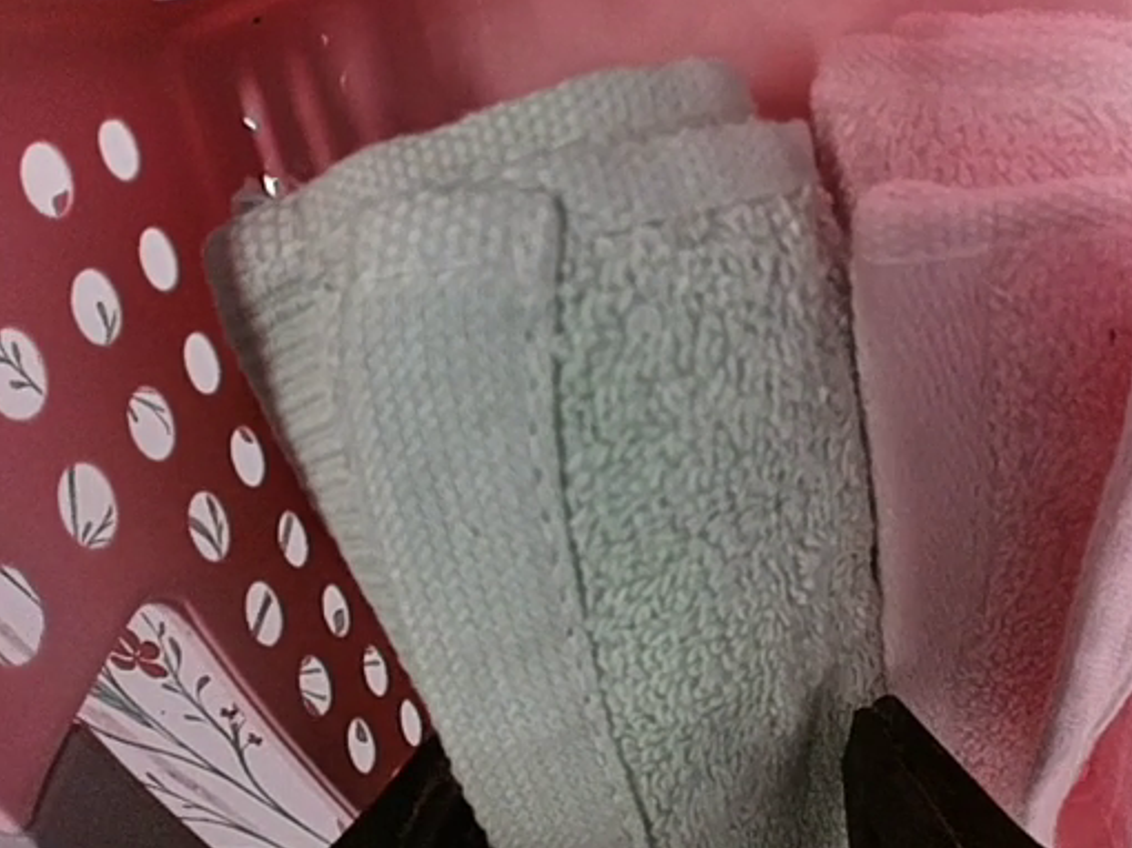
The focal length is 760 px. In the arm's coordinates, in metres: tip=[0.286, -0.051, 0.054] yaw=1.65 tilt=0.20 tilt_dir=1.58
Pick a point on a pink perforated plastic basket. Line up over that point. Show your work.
Pink perforated plastic basket: at (200, 9)
Spot straight below the gripper: (674, 736)
Offset right in the image ≈ -0.051 m
Offset up in the image ≈ 0.094 m
Image right, in the arm's axes = (cos(yaw), sin(yaw)) = (cos(1.65), sin(1.65)) = (-0.079, 0.997)
Image up, in the arm's axes = (-sin(yaw), cos(yaw)) = (-0.997, -0.079)
Move = offset right × image right + offset up × image up = -0.051 × (-0.079, 0.997) + 0.094 × (-0.997, -0.079) = (-0.090, -0.058) m
New position = tip + move = (0.286, -0.051) + (-0.090, -0.058) = (0.196, -0.109) m
Distance to move = √((-0.090)² + (-0.058)²) = 0.107 m
Lined up before the move (within 0.02 m)? 0.107 ≥ 0.02, so no
